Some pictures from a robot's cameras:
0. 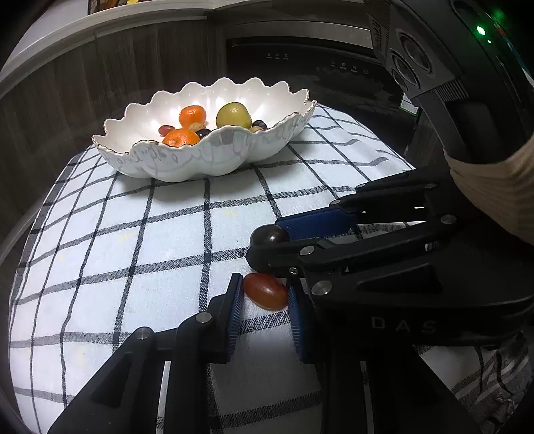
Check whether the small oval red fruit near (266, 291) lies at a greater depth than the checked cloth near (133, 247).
No.

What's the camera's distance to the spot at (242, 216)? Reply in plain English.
Close to 0.171m.

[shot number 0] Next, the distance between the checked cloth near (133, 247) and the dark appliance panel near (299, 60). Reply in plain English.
0.553m

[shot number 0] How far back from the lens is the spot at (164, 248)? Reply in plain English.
Depth: 0.148m.

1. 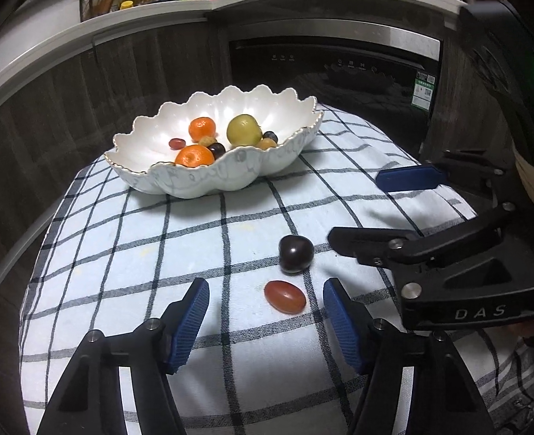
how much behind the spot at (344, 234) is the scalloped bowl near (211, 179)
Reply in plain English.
by 0.066m

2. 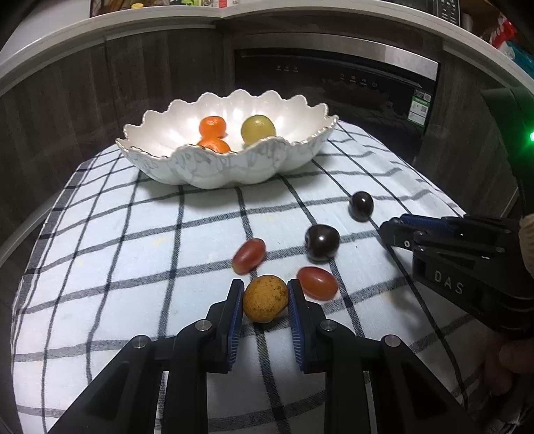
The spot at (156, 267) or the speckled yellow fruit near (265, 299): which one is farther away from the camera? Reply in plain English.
The spot at (156, 267) is deeper.

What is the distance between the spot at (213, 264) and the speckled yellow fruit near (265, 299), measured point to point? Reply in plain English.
Approximately 0.069m.

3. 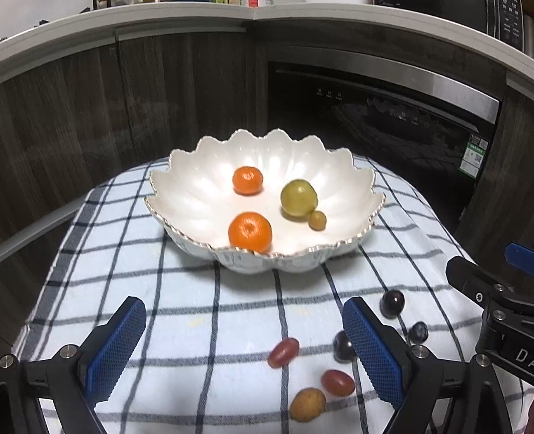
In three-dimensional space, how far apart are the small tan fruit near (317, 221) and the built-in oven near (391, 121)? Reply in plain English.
Looks like 0.355m.

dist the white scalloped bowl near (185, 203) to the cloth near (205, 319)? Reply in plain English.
approx 0.166m

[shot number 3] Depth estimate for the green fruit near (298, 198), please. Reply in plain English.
Looks like 0.306m.

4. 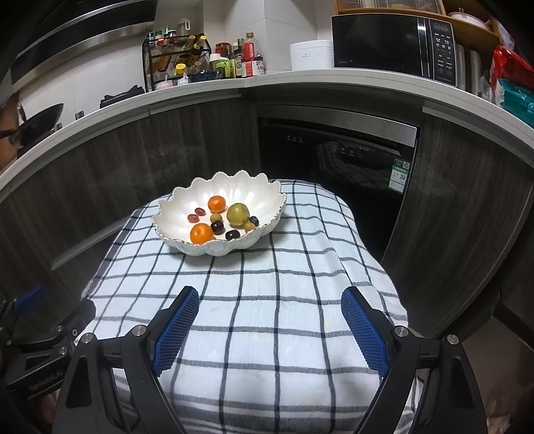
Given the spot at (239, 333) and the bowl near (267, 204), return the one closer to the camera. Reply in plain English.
the spot at (239, 333)

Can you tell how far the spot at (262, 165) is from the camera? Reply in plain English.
It's roughly 0.842m from the lens.

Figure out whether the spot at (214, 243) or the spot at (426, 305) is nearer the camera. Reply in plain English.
The nearer one is the spot at (214, 243).

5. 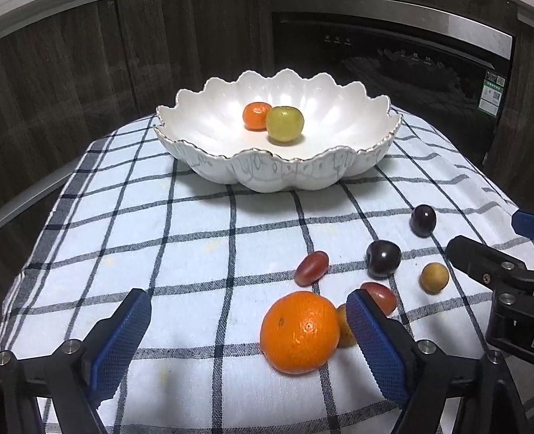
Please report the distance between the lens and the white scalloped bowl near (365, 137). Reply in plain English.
Estimated at 0.312m.

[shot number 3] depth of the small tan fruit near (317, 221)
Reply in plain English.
Somewhere near 0.304m.

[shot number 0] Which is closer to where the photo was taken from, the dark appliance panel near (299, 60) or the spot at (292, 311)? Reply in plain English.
The spot at (292, 311) is closer to the camera.

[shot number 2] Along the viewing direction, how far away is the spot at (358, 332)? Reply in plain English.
It's 0.112m away.

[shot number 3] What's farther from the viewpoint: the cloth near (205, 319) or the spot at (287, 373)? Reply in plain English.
The cloth near (205, 319) is further.

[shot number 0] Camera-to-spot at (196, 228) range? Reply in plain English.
Roughly 0.162m from the viewpoint.

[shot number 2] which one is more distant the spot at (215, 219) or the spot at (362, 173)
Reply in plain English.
My answer is the spot at (362, 173).

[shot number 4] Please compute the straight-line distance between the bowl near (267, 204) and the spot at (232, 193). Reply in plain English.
Straight line: 0.110m.

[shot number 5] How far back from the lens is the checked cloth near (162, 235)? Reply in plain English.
I'd estimate 0.228m.

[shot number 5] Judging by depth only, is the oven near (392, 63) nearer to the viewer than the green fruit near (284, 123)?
No.

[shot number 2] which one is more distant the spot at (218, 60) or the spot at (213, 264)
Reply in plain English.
The spot at (218, 60), by depth.

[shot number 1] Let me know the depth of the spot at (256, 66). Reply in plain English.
It's 0.539m away.

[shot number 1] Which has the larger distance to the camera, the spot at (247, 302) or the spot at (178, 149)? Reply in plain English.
I'd go with the spot at (178, 149).

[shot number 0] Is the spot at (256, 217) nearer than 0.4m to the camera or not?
Yes.

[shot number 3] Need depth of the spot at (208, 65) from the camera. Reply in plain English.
Roughly 0.543m from the viewpoint.

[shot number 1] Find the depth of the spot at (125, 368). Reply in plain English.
Around 0.102m.

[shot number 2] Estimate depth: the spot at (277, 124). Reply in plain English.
It's about 0.340m away.

